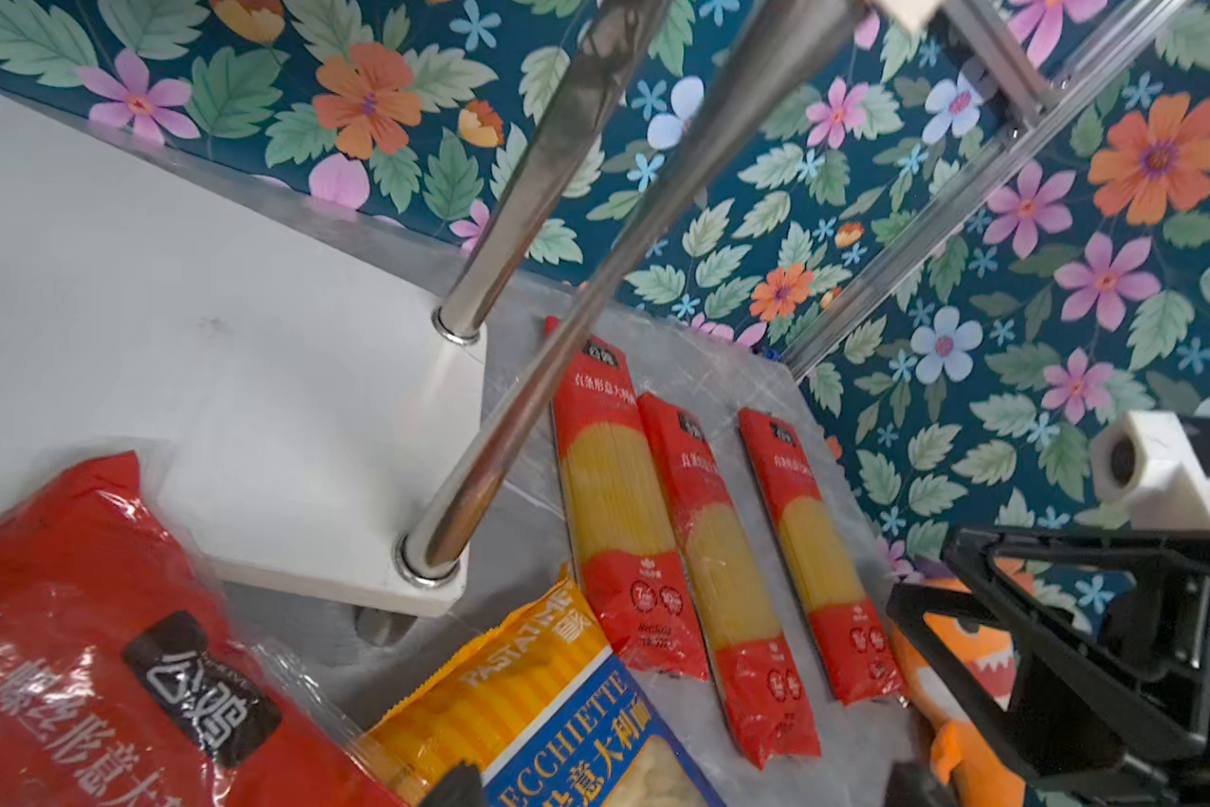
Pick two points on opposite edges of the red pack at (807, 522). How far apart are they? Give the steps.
Actual span ~ 27.8 cm
Opposite edges: (766, 413), (873, 697)
Span in pixels = sqrt((873 - 766)**2 + (697 - 413)**2) = 303 px
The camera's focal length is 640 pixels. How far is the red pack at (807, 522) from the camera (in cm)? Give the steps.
Depth = focal length * actual span / span in pixels = 640 * 27.8 / 303 = 58.7 cm
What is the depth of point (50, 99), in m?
0.403
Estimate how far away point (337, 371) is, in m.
0.327
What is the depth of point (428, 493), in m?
0.319
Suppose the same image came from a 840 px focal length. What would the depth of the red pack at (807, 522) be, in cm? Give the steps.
Depth = focal length * actual span / span in pixels = 840 * 27.8 / 303 = 77.1 cm
